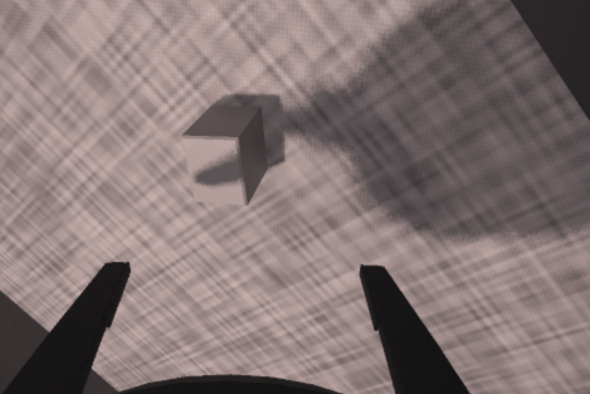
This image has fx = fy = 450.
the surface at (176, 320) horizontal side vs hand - left
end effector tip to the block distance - 4.2 centimetres
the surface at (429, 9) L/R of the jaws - right
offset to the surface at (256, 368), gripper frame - 0.1 centimetres right, then 14.0 centimetres down, then 6.8 centimetres forward
